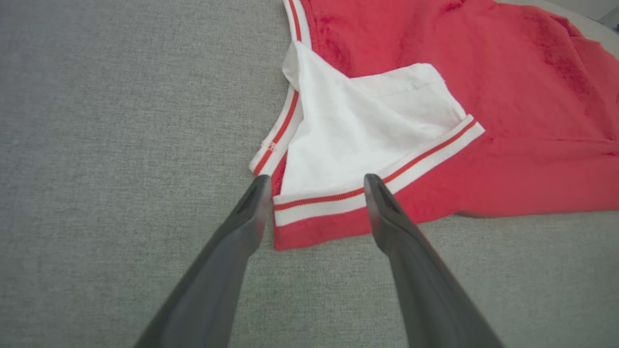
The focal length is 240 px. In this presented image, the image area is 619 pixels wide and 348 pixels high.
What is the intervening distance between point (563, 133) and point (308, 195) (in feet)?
0.879

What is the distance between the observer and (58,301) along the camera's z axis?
0.116 metres

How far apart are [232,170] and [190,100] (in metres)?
0.056

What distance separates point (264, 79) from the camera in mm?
172

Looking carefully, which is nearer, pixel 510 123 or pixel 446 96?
pixel 446 96

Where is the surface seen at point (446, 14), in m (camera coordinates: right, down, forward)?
(0.143, -0.157, 0.238)

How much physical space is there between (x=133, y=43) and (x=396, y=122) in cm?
19.3

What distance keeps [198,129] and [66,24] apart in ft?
0.422

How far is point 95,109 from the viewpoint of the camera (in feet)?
0.470

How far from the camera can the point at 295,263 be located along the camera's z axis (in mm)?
144

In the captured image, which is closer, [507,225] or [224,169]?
[224,169]

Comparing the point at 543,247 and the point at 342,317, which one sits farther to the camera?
the point at 543,247

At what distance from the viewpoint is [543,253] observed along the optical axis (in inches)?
7.16

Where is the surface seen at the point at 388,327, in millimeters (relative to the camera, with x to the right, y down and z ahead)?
(51, 103, 146)

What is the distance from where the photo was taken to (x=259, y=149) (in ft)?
0.513

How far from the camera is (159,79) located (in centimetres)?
15.6

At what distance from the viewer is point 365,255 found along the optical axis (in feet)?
0.503
